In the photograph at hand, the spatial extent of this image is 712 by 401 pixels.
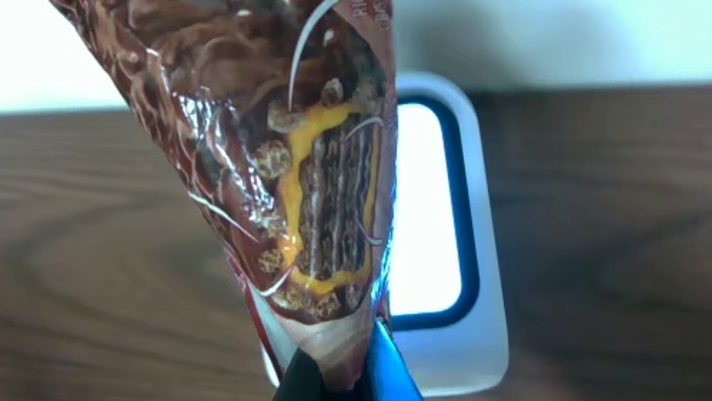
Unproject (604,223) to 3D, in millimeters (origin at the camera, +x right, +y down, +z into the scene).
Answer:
(125, 11, 238)

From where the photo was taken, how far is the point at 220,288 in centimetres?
25.1

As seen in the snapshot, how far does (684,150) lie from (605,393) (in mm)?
133

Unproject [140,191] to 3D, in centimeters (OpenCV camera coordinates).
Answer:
(-13.4, -0.5, 28.2)

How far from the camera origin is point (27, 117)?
0.319 meters

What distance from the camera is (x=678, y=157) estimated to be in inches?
9.70

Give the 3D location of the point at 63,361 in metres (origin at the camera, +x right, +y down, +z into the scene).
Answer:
(-0.161, 0.089, 0.246)

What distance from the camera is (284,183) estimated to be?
0.076 m

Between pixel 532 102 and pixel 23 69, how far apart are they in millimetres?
309

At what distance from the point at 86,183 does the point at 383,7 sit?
0.273 m

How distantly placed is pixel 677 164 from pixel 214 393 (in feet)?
0.867

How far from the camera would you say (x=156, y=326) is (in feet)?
0.812

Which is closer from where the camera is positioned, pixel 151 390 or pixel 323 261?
pixel 323 261

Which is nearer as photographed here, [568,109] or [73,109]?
[568,109]

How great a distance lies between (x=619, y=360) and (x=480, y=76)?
0.511 ft

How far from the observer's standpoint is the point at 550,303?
0.745 ft

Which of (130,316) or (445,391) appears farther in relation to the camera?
(130,316)

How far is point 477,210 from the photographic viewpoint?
0.554 ft

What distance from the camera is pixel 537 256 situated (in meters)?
0.236

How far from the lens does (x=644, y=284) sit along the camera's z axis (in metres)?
0.225

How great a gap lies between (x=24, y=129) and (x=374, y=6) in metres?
0.332

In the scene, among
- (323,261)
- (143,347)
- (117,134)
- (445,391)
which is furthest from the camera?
(117,134)

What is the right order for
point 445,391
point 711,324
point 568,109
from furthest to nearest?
point 568,109, point 711,324, point 445,391
